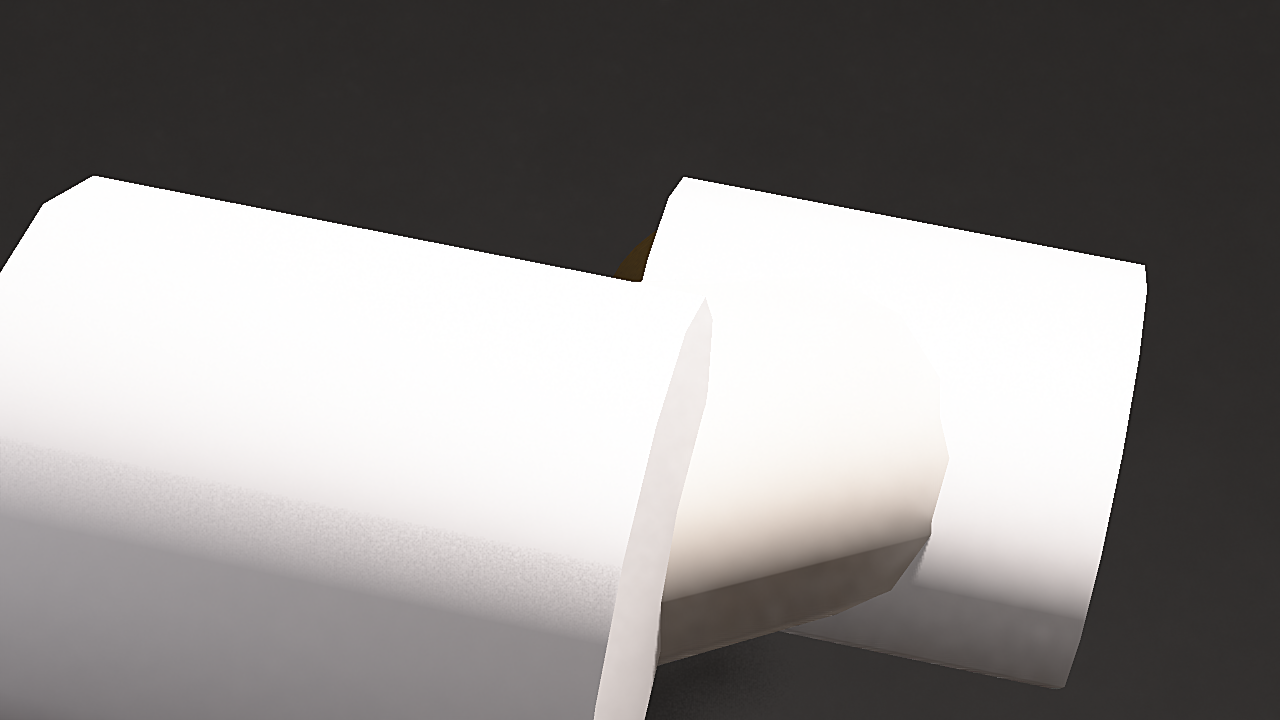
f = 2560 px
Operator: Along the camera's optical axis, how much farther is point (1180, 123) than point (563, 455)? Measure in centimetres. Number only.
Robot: 113.6
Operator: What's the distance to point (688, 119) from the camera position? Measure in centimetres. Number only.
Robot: 153.6
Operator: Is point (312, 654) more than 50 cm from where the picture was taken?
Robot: no
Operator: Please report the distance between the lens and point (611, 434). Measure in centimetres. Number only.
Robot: 43.1
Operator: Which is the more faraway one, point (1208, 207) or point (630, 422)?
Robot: point (1208, 207)
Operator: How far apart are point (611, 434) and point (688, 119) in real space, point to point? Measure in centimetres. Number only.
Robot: 111.6
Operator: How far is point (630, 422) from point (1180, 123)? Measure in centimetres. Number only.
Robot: 119.2
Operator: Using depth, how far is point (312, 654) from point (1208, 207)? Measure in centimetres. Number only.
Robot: 115.3
